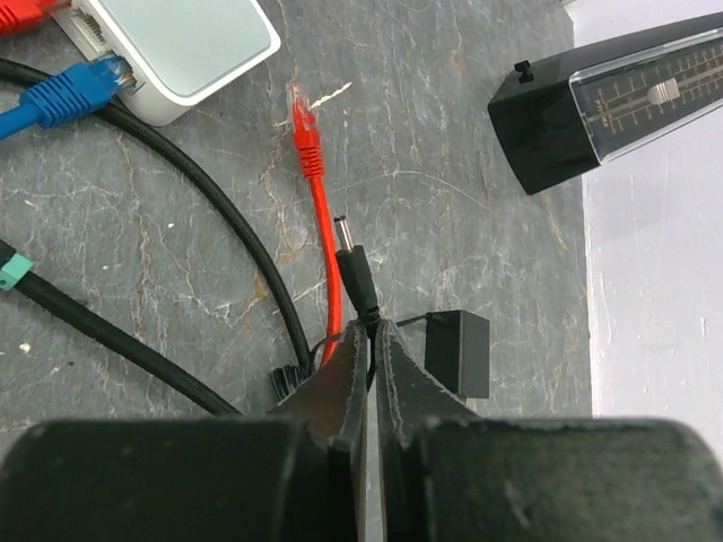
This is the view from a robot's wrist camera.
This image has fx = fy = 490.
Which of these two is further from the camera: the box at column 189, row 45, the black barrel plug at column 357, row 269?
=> the box
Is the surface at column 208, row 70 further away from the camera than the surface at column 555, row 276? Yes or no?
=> no
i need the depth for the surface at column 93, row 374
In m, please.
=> about 0.161 m
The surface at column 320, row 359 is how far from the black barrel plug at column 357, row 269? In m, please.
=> about 0.106 m
